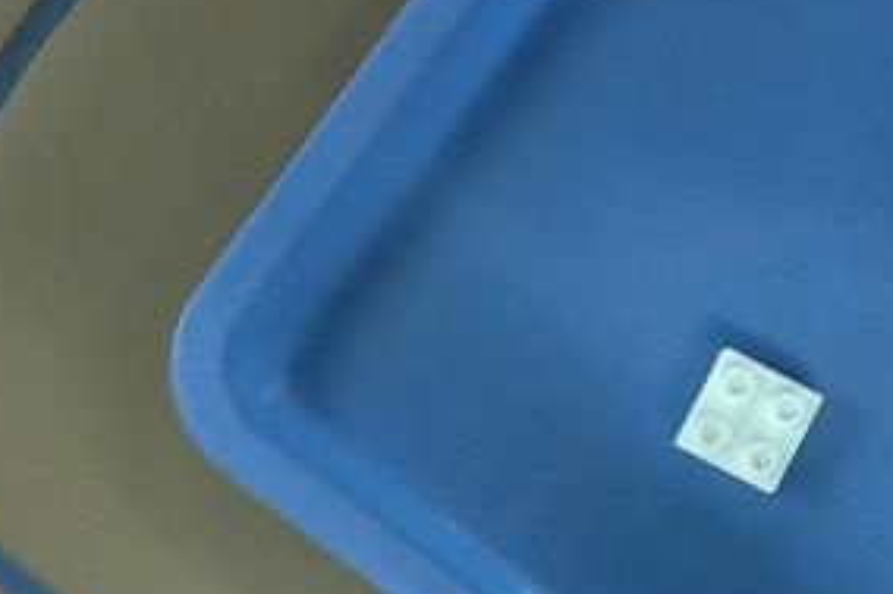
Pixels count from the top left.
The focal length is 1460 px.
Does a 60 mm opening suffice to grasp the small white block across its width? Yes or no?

yes

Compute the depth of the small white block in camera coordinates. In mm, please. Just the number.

417

